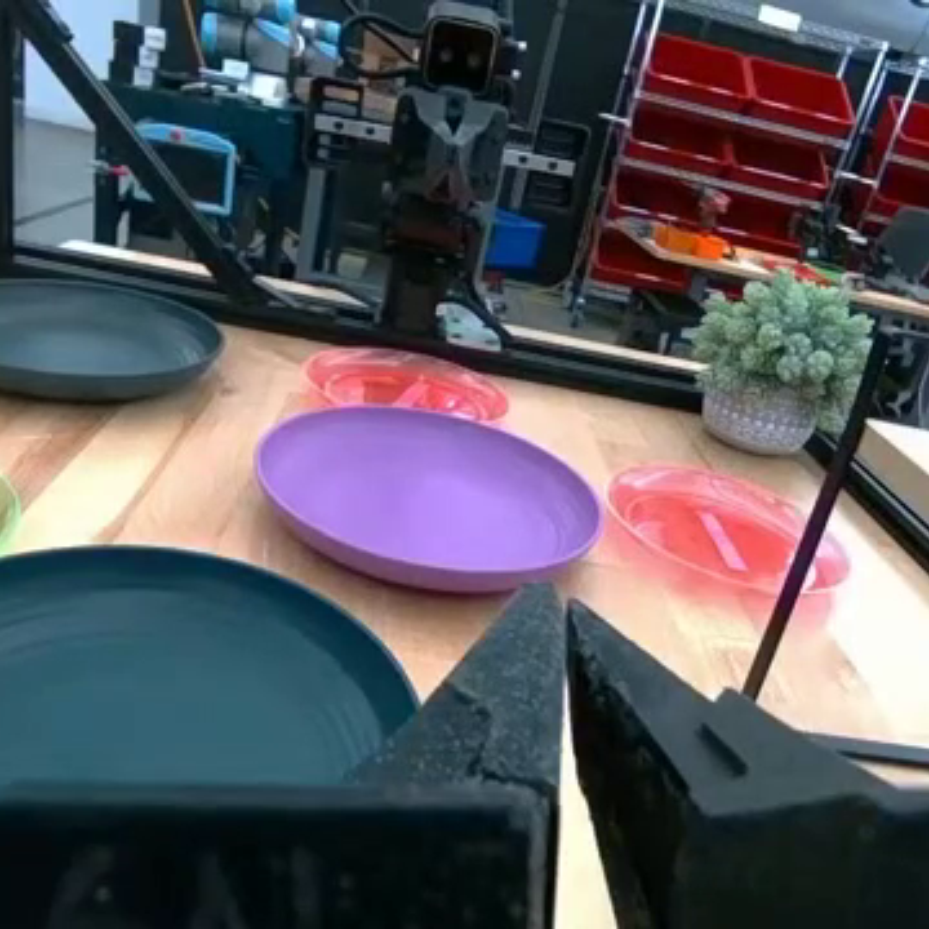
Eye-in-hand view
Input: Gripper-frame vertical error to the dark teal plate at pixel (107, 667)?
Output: down 0.115 metres
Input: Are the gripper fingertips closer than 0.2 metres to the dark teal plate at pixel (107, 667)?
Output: nope
